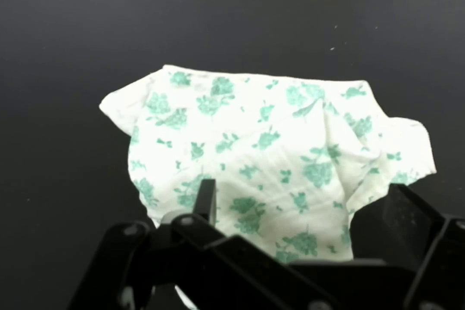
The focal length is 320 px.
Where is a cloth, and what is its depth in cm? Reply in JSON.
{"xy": [258, 147], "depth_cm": 16.3}
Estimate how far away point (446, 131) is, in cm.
20.5
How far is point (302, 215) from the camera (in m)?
0.17
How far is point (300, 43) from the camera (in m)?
0.20
